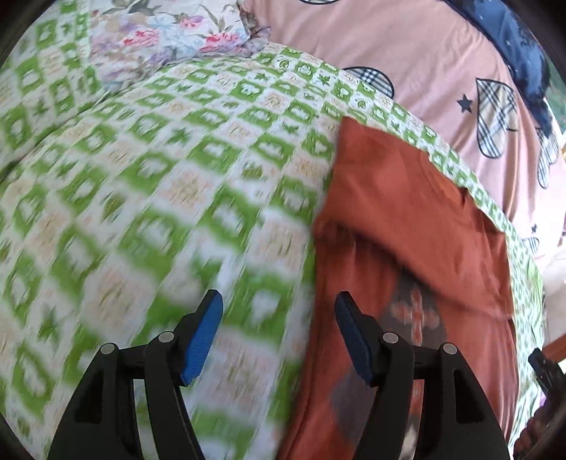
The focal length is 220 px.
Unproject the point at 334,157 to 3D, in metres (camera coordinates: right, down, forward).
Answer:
(0.064, -0.090, 0.232)

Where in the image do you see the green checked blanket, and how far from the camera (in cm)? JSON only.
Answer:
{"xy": [170, 184], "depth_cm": 14.2}

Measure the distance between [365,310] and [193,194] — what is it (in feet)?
0.478

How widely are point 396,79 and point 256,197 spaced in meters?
0.415

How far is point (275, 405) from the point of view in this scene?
94 millimetres

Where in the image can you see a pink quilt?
(407, 53)

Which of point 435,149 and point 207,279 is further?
point 435,149

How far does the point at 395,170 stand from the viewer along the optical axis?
0.712 ft

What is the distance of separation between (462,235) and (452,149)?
0.240 metres

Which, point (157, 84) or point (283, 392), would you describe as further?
point (157, 84)

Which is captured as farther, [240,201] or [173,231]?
[240,201]

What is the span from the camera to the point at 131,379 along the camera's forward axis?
57 millimetres

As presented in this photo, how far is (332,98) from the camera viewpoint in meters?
0.304

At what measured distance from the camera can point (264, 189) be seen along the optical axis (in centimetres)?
17.2

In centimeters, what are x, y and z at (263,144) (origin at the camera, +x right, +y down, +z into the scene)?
(-1.5, -9.2, 20.2)

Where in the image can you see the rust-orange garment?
(407, 219)

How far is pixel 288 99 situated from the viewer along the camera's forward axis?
0.259 m

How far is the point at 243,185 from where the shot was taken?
16.5 centimetres

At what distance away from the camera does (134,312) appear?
93mm

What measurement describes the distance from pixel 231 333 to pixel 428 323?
0.169 meters
